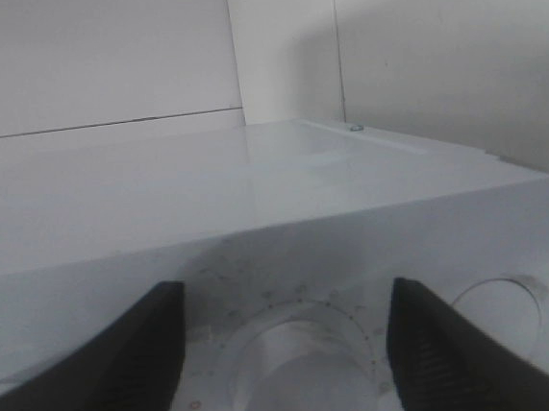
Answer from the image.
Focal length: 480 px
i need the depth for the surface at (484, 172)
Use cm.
~15.7 cm
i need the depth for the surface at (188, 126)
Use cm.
~89.3 cm
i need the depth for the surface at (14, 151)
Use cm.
~84.5 cm
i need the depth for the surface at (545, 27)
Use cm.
~16.6 cm
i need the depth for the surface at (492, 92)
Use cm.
~20.0 cm
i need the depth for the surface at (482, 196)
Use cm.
~13.8 cm
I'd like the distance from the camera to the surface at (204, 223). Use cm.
~13.6 cm
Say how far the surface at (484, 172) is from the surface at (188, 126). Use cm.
~78.3 cm
